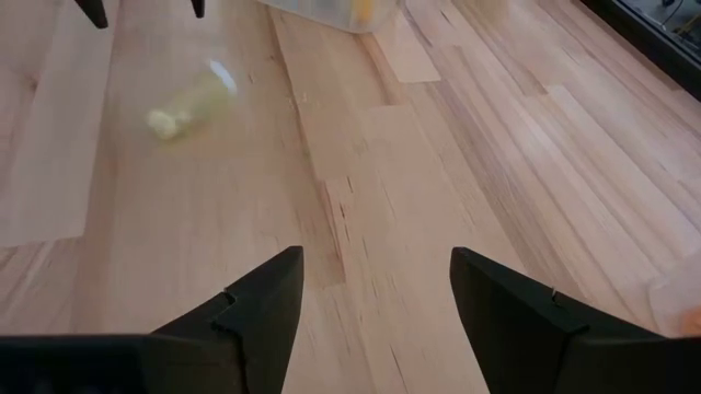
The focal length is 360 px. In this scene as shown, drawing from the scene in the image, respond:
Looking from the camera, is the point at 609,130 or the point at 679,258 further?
the point at 609,130

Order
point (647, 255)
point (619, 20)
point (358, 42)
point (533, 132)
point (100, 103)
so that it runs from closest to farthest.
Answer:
point (647, 255) → point (100, 103) → point (533, 132) → point (358, 42) → point (619, 20)

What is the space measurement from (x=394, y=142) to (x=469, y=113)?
78mm

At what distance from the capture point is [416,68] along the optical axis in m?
0.33

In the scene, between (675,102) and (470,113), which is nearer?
(470,113)

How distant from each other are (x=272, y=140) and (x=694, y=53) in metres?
0.43

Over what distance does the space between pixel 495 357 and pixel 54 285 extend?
215mm

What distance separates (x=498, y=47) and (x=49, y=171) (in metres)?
0.40

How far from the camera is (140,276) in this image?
7.58 inches

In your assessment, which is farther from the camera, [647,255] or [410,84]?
[410,84]

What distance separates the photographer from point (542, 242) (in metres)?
0.23

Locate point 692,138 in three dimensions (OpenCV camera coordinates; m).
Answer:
(0.307, -0.055, 0.314)

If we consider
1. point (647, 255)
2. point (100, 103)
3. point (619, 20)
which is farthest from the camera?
point (619, 20)

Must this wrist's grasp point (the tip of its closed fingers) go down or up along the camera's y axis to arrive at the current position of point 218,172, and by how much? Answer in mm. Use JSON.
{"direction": "up", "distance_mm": 37}

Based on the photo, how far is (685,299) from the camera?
0.22 m

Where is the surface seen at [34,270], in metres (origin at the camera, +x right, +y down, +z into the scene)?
(-0.167, 0.038, 0.188)

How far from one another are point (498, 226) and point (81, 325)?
0.25 meters

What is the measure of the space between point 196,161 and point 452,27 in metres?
0.30

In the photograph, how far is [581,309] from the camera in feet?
0.22

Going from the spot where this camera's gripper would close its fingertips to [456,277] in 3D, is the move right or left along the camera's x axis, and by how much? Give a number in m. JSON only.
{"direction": "right", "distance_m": 0.021}

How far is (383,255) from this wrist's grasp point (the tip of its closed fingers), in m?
0.11

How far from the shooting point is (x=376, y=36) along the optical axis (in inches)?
13.72

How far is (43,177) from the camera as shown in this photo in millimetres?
220

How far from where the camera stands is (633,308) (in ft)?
0.70

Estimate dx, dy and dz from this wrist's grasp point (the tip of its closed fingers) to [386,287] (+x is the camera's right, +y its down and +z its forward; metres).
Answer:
(0.012, 0.032, 0.096)

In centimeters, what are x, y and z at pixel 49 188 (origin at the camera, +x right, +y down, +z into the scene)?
(-18.3, -0.7, 21.6)

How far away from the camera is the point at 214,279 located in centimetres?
19.6
